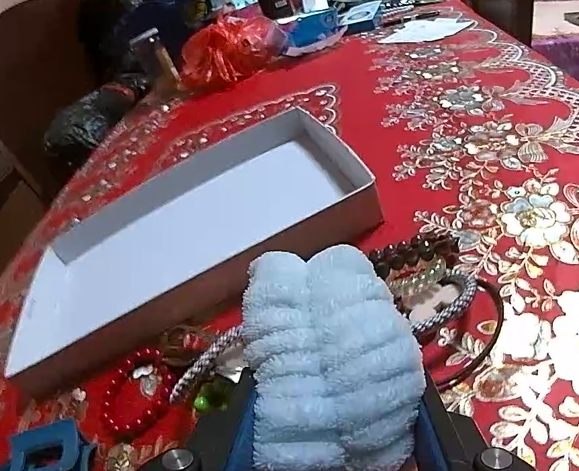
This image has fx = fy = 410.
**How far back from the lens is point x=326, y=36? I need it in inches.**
30 inches

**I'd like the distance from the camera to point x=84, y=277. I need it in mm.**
419 millimetres

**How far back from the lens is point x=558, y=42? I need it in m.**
1.29 metres

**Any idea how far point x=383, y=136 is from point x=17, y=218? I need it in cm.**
102 centimetres

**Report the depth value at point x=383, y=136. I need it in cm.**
40 centimetres

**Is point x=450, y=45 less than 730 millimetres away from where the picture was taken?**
Yes

